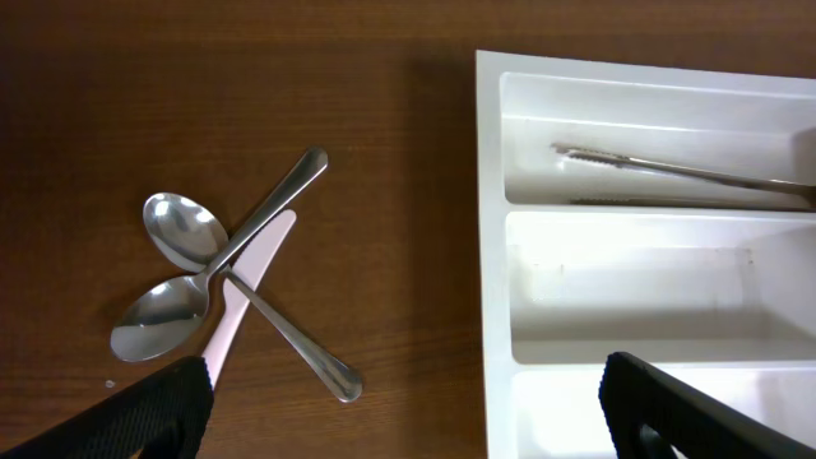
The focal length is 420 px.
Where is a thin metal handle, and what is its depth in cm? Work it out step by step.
Location: (338, 376)
Edge pixels: (234, 272), (357, 395)
Span in the image = sqrt((357 - 234)^2 + (395 - 272)^2) = 174 px
Real span: about 12.1 cm
Depth = focal length * real span / span in the image = 420 * 12.1 / 174 = 29.2 cm
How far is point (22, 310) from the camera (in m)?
0.271
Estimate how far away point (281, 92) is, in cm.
32.6
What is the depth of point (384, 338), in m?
0.293
